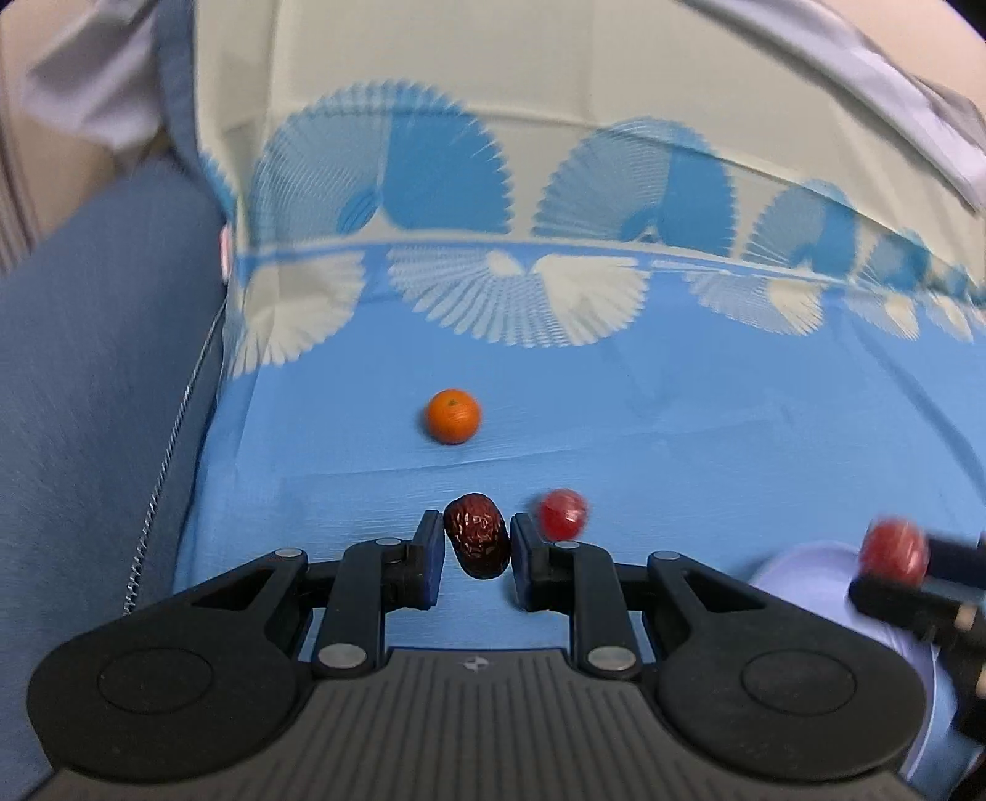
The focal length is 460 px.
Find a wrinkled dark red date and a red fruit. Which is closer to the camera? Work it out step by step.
Wrinkled dark red date: pixel (474, 521), depth ~ 14.4 cm
Red fruit: pixel (562, 507), depth ~ 27.0 cm
Depths: 14.4 < 27.0
Closer to the camera: wrinkled dark red date
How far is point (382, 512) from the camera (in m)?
0.284
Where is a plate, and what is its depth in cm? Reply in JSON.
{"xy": [813, 577], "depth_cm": 23.9}
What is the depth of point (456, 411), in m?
0.311
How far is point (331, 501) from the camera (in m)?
0.286
